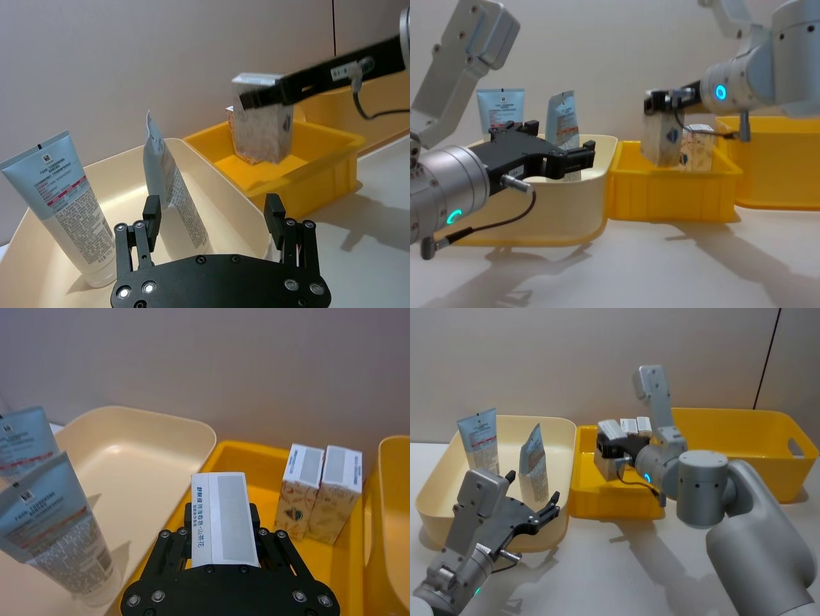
For the surface at (244,177) versus the white printed label located at (346,70), the deeper object is the surface at (244,177).
Relative to the camera, the surface at (294,290) sits at a depth of 4.2 inches.
Along the camera's viewing axis, the surface at (357,262) is 9.6 inches out.
Relative to the camera, the surface at (391,55) sits at a depth of 6.9 inches.
From the viewpoint of this photo, the surface at (386,217) is 11.1 inches away.
Looking through the camera, the surface at (343,14) is about 21.1 inches away.
The segment joining the white printed label located at (346,70) and the surface at (357,262) has a length of 7.2 inches.
